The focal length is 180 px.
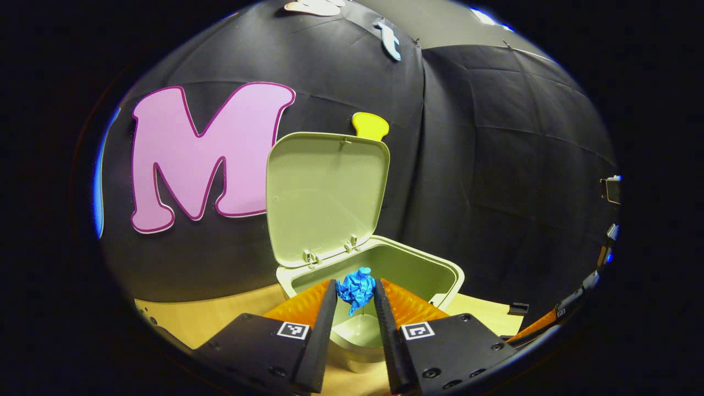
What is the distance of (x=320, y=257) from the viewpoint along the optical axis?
0.851ft

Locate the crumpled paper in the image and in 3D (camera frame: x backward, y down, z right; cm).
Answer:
[356,290], at (-12.1, 7.8, 0.2)

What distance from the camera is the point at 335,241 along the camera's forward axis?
0.28 meters

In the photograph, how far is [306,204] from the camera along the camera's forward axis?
0.709ft

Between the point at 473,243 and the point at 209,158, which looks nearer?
the point at 209,158

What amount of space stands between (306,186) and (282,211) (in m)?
0.04

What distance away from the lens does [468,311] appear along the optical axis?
335 millimetres

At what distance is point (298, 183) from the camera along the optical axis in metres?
0.20

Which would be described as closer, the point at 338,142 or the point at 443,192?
the point at 338,142

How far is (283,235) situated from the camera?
0.21 m

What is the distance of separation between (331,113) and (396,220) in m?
0.57

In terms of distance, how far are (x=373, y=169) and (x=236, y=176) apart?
0.25 meters

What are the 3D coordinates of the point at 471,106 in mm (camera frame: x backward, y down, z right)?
(-585, -521, 567)

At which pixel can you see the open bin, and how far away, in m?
(440, 263), 0.233 m

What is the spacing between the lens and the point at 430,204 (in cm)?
78.4

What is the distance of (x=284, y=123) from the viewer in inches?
12.56

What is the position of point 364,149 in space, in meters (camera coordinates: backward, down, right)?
(-0.247, -0.088, 0.016)

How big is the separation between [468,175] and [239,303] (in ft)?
3.30

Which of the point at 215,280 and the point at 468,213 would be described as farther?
the point at 468,213

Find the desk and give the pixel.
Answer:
[181,319]
